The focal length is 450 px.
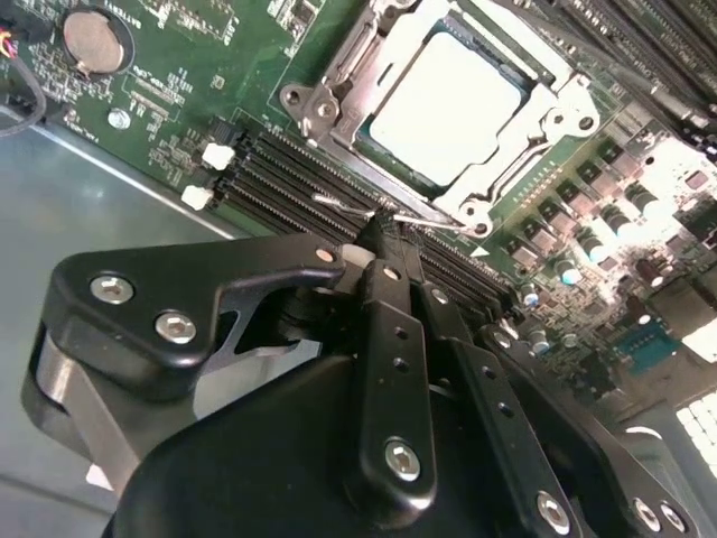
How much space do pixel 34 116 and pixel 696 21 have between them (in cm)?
22.6

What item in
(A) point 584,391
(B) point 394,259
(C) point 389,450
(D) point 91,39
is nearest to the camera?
(C) point 389,450

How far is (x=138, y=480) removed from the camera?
2.08 inches

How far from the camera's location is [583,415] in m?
0.10

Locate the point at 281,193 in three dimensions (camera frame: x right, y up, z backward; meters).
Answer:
(-0.031, 0.030, -0.184)

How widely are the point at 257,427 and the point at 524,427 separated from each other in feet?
0.16

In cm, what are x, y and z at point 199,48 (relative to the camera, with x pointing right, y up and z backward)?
(-5.5, 7.7, -15.6)

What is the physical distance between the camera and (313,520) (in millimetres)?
56

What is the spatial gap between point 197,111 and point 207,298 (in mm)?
116

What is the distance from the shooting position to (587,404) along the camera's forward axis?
222 mm

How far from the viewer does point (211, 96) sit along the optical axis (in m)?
0.17

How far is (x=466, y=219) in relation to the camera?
0.18 m

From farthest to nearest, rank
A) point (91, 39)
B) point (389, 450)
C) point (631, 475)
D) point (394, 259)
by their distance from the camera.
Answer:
point (91, 39) → point (394, 259) → point (631, 475) → point (389, 450)

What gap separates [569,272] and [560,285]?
0.02 m

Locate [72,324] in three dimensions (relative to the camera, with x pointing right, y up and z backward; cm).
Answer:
(-4.2, -0.9, -6.5)

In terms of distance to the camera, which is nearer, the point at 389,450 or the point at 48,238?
the point at 389,450

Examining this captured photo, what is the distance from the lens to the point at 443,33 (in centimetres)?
14.2

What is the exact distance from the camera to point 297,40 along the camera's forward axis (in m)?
0.15

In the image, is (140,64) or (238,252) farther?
(140,64)

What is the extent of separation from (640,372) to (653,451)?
4.2 cm

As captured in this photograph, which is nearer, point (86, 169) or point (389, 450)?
point (389, 450)

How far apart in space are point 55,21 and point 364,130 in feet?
0.38

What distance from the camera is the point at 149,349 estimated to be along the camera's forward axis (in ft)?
0.21
